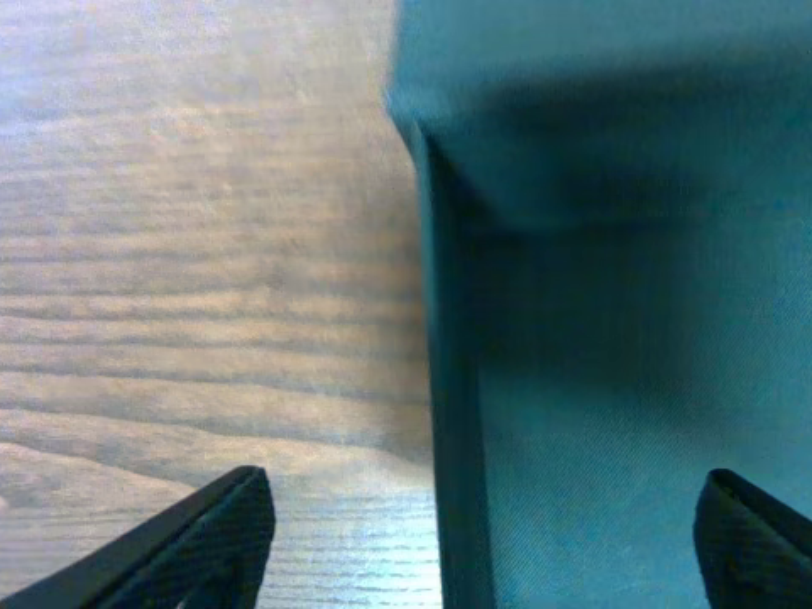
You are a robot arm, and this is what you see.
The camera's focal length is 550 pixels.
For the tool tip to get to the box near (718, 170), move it 0.06 metres right, 0.04 metres up and 0.08 metres forward.
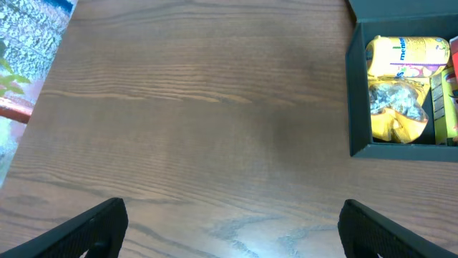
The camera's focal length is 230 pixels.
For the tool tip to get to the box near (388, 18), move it 0.22 metres right, 0.07 metres up and 0.28 metres forward.
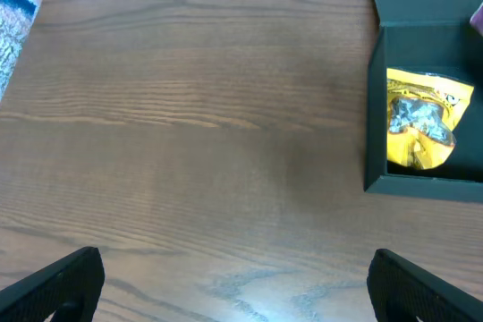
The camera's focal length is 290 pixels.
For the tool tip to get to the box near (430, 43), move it 0.23 metres right, 0.05 metres up and 0.30 metres forward.
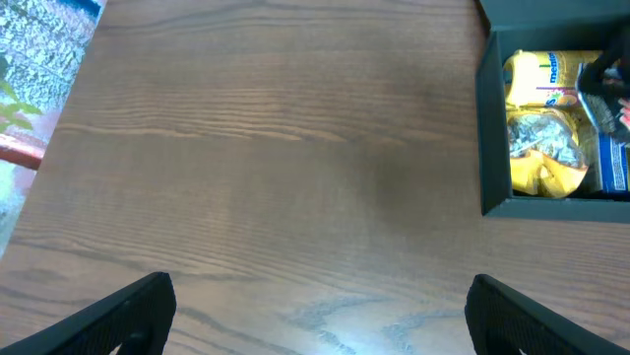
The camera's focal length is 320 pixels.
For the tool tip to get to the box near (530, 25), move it 0.21 metres right, 0.07 metres up and 0.28 metres forward.
